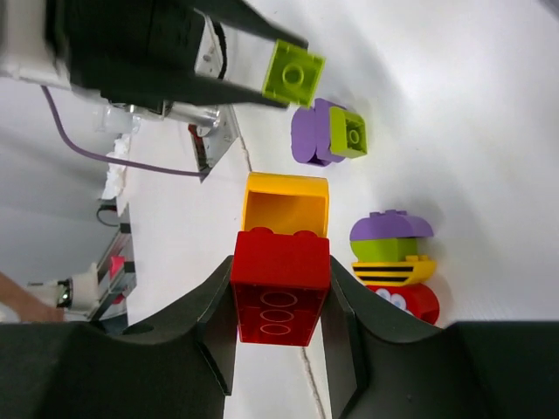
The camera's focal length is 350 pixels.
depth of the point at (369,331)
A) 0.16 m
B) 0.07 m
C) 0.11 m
B
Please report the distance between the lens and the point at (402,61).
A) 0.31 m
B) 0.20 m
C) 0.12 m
A
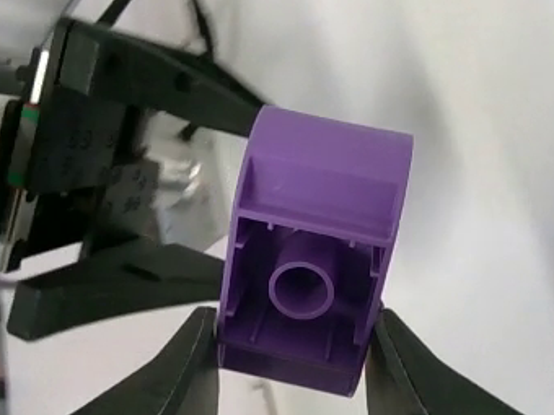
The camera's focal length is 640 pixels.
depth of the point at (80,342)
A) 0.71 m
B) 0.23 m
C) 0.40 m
A
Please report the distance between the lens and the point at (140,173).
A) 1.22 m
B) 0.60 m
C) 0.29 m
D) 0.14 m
C
